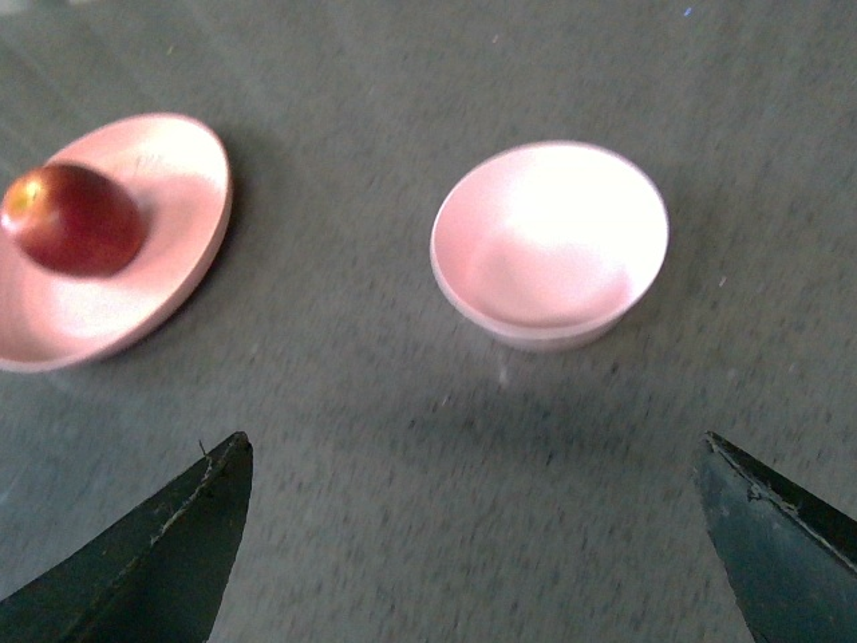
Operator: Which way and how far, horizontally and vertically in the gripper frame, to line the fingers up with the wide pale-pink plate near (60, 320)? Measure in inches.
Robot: Shift 10.6 in left and 4.5 in down.
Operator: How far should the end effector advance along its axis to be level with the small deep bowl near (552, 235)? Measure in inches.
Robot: 8.9 in ahead.
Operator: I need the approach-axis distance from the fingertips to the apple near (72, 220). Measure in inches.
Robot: Still 10.1 in.
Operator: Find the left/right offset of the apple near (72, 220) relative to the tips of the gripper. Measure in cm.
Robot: Approximately 24.1 cm left.
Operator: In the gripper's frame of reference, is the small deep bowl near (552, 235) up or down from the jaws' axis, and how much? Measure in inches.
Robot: The gripper should go 1.6 in down.
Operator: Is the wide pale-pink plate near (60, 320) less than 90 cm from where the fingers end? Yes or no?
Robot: Yes.
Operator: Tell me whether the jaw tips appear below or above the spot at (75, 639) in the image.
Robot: In the image, the jaw tips are above the spot at (75, 639).
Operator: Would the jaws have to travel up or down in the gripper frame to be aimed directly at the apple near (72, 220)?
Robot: It's down in the gripper's frame.
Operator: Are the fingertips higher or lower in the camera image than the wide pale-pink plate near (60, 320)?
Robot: The fingertips are lower in the camera image.
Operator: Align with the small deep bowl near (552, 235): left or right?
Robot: Right, no doubt.
